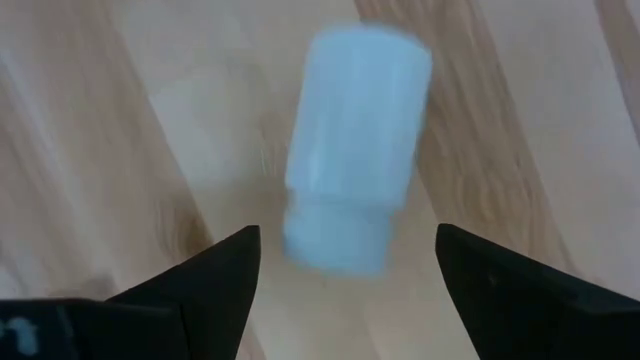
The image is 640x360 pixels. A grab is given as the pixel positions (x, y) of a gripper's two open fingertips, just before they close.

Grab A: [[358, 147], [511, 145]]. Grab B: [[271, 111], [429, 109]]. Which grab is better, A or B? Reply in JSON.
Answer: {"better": "B", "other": "finger_hits_object"}

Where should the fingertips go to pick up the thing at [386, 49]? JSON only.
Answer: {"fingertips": [[262, 140], [424, 171]]}

